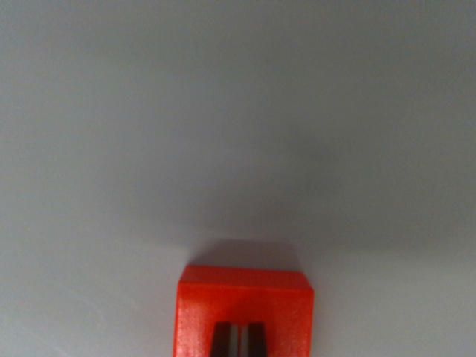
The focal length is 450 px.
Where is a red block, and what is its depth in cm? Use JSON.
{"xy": [240, 297], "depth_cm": 14.7}
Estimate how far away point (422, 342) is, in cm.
16.9
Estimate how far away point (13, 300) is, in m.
0.17
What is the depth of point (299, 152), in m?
0.16
